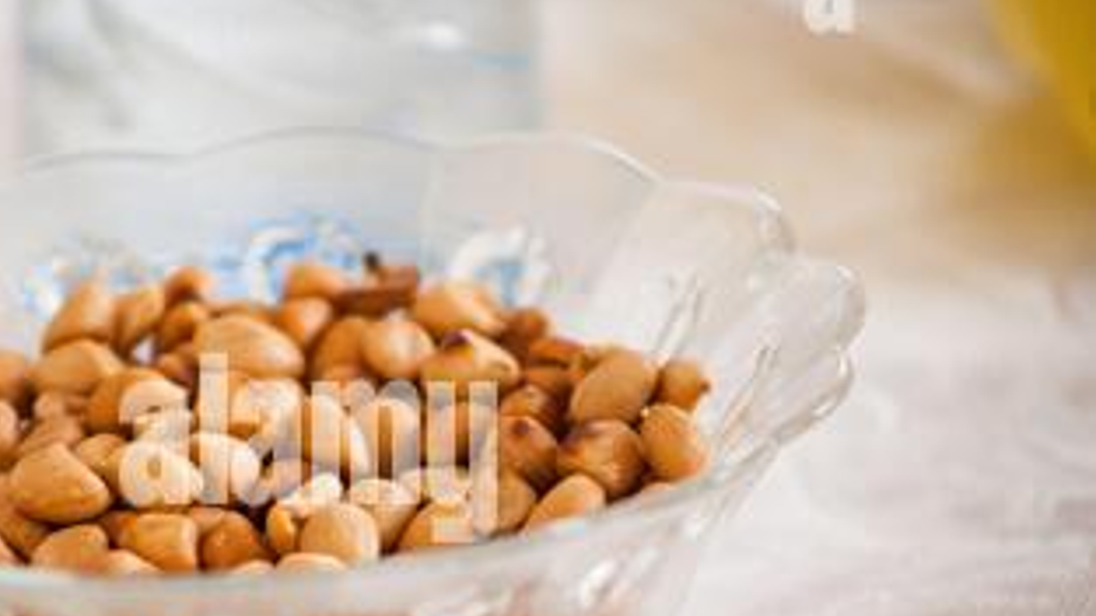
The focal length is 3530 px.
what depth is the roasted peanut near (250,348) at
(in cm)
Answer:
The depth is 40.4 cm.
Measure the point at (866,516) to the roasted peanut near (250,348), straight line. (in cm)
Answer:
I'd say 9.3 cm.
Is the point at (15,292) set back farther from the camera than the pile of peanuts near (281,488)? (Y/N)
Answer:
Y
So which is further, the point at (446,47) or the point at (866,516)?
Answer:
I'd go with the point at (446,47).
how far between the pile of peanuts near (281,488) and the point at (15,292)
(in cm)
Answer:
I get 7.6 cm.
